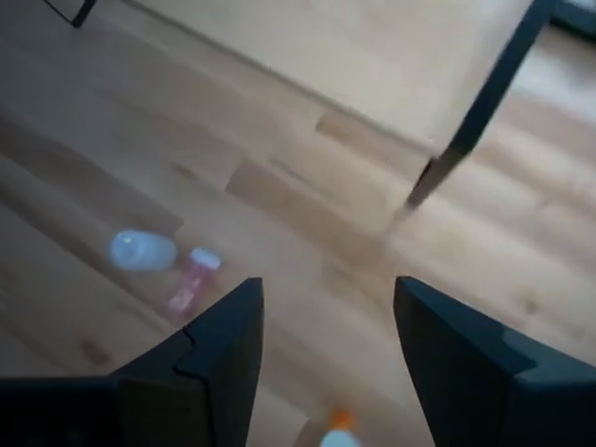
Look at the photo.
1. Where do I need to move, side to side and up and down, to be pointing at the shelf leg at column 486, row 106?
76 millimetres right / 42 millimetres up.
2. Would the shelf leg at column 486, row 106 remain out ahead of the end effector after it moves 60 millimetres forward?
Yes.
